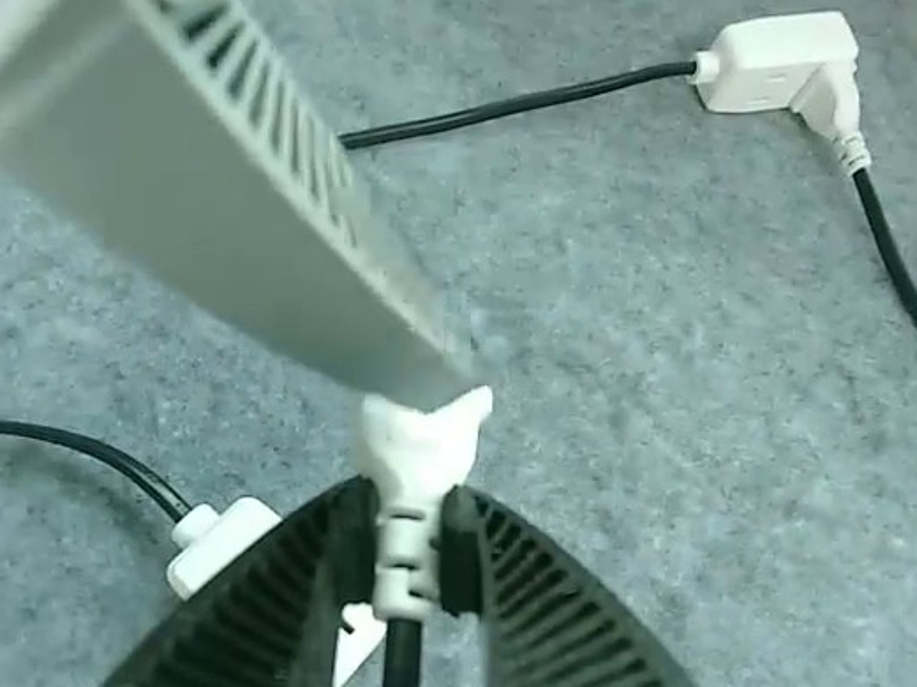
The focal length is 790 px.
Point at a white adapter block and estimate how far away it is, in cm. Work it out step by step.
Position in the image: (762, 60)
Edge pixels: (698, 71), (856, 53)
Size in pixels = √((856 - 698)² + (71 - 53)²) = 159 px
Physical size ≈ 5.4 cm
Depth = focal length · physical size / size in pixels = 790 · 5.4 / 159 = 26.8 cm
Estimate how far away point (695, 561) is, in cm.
21.6
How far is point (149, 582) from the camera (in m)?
0.20
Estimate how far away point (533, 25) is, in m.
0.29
